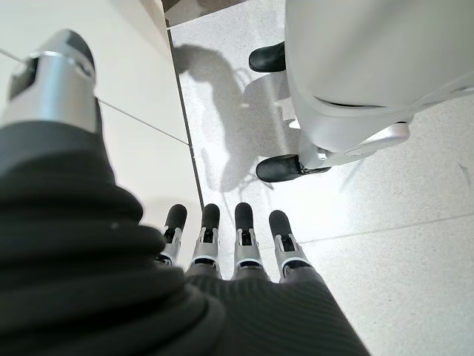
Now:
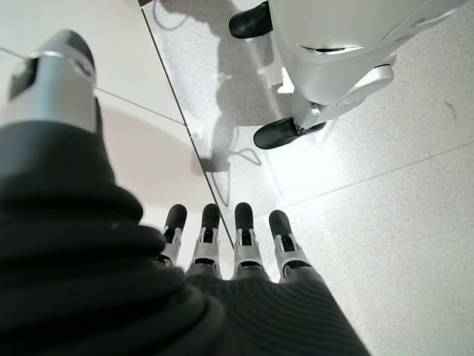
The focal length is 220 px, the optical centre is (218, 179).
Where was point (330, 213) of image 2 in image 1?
[326, 262]
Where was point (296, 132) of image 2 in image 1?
[300, 170]
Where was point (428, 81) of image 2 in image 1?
[443, 141]
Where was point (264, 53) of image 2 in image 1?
[279, 88]
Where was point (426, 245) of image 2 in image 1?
[426, 315]
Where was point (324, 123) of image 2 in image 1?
[329, 167]
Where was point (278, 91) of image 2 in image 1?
[289, 126]
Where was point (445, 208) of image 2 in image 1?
[450, 277]
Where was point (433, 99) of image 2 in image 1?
[447, 159]
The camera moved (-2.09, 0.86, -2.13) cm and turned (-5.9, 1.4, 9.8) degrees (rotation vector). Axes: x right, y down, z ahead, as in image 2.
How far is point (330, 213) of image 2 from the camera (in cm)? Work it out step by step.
In image 1: (326, 262)
Lens distortion: small
Corrected for the turn = (326, 262) rotated by (5.9, -1.4, -9.8) degrees = (327, 218)
Shift in y = 218 − 213 = 5 px, too small to triangulate
Estimated depth ≈ 56.5 cm
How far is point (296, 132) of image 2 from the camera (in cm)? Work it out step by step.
In image 1: (300, 170)
Lens distortion: small
Corrected for the turn = (300, 170) rotated by (5.9, -1.4, -9.8) degrees = (290, 134)
Shift in x = 290 − 296 = -6 px, too small to triangulate
Estimated depth ≈ 53.2 cm
